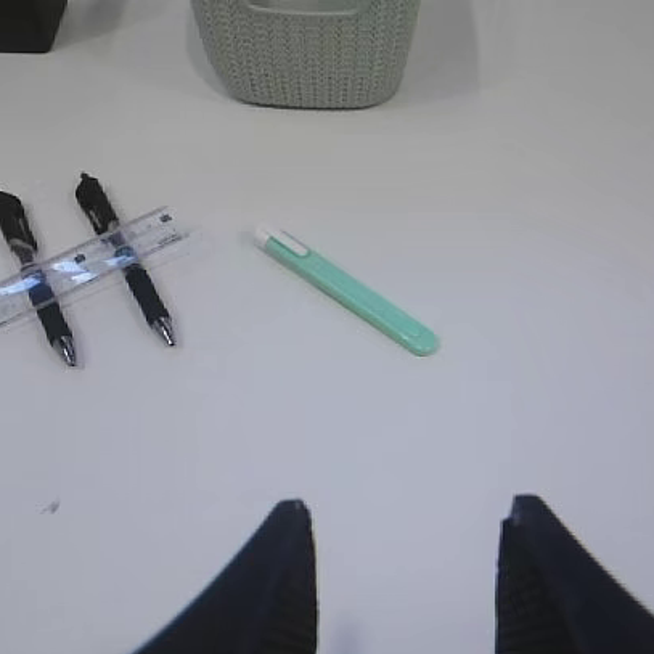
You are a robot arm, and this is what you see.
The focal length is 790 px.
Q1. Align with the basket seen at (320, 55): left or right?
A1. Left.

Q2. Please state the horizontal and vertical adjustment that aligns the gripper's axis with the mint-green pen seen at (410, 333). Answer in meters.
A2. Right by 0.009 m, down by 0.090 m.

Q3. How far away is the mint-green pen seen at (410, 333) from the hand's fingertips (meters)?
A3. 0.300 m.

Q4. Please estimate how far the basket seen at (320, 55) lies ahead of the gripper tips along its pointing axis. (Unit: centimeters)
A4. 44.0 cm.

